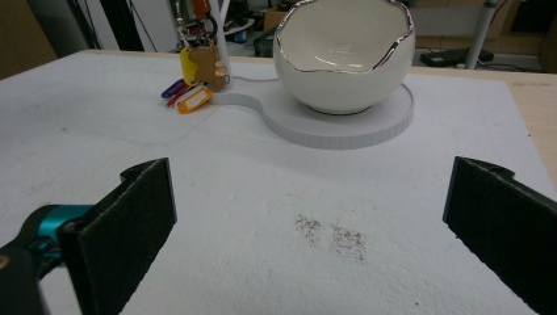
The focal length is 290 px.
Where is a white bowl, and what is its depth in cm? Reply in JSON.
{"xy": [343, 49], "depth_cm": 32.2}
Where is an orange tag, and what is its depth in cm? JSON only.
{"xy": [196, 97], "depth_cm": 35.5}
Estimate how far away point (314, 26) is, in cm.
31.1
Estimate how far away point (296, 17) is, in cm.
29.8
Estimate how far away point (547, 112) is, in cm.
29.5
